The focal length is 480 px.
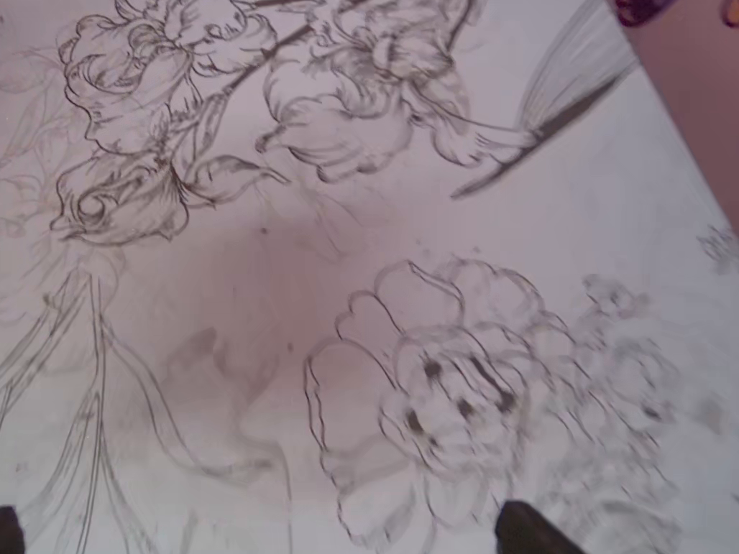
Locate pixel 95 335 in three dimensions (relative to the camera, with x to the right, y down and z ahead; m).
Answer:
(-0.101, 0.021, 0.163)

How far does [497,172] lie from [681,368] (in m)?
0.10

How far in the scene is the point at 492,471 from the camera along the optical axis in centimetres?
19.4

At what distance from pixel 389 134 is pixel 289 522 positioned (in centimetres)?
14.7

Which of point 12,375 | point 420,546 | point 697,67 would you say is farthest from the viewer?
point 697,67

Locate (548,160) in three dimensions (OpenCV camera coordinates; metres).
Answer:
(0.072, -0.047, 0.227)

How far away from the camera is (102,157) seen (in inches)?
6.93

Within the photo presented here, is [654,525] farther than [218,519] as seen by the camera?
Yes

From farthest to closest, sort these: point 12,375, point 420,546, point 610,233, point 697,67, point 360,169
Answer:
1. point 697,67
2. point 610,233
3. point 360,169
4. point 420,546
5. point 12,375

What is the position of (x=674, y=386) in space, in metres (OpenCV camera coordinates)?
(0.112, 0.038, 0.220)

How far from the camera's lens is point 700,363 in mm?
225

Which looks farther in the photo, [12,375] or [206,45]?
[206,45]

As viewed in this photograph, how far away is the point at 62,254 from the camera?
16.5cm

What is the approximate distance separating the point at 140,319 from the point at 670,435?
0.20 meters

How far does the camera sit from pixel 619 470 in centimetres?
20.7

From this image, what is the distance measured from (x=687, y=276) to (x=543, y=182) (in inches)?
2.60

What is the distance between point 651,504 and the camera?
0.21 meters

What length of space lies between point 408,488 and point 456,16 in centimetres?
18.8

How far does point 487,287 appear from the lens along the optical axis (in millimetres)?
208

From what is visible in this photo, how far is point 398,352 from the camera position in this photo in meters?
0.19

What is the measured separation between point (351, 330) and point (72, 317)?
106 millimetres

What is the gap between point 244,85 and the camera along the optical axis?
0.650 feet
